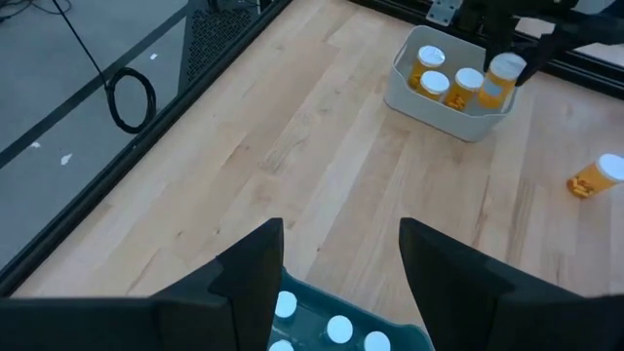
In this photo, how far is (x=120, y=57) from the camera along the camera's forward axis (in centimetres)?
171.3

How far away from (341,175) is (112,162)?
13.02 inches

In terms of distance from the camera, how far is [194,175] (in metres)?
0.464

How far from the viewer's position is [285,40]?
2.043 ft

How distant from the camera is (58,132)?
4.731 ft

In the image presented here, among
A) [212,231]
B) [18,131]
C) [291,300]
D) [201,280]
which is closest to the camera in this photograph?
[201,280]

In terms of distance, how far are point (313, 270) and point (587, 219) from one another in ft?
1.400

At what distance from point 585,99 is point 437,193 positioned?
40.1cm

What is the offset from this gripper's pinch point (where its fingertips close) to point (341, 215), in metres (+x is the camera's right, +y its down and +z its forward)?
(0.029, 0.034, 0.341)

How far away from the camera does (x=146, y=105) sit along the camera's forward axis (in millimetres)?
1528

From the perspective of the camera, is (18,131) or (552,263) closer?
(552,263)

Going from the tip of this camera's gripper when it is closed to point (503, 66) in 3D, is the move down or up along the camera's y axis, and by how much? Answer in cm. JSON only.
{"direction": "up", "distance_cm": 17.0}

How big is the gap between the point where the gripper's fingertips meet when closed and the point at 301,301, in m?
0.297

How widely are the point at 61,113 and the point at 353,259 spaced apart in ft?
5.586

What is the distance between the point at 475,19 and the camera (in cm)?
63.2

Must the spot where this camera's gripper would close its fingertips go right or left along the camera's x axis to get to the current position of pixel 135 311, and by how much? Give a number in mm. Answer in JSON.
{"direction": "left", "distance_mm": 30}

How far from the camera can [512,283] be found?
0.062 meters

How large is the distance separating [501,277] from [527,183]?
20.95 inches

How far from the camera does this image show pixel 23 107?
1491mm

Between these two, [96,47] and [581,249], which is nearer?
[581,249]

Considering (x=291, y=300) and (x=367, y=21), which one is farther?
(x=367, y=21)

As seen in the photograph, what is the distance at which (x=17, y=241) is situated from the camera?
1201 millimetres

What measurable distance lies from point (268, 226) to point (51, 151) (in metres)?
1.740

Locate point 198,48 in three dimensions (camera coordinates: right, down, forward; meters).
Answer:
(-0.362, -0.406, 0.980)

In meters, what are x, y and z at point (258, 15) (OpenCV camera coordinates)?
(-0.111, -0.328, 0.630)

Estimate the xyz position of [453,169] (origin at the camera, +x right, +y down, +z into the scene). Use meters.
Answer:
(0.223, -0.015, 0.504)

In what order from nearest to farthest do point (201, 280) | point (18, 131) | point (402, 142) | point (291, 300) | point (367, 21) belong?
point (201, 280) < point (291, 300) < point (402, 142) < point (367, 21) < point (18, 131)
